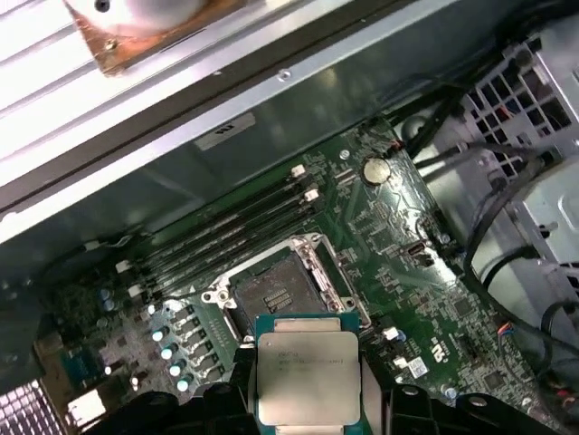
Q1. Taking depth into account, what's the distance between the surface at (x=118, y=246) and the surface at (x=131, y=378)? Answer in metres.
A1. Around 0.101m.

Q2. i need the depth for the surface at (x=137, y=275)
Answer in metres.
A2. Around 0.266m.

Q3. Does the surface at (x=144, y=352) sit beyond the 0.5m mark from the camera?
A3. No.

Q4. does the camera sit more than 0.16m from the surface at (x=131, y=378)
A4. Yes.

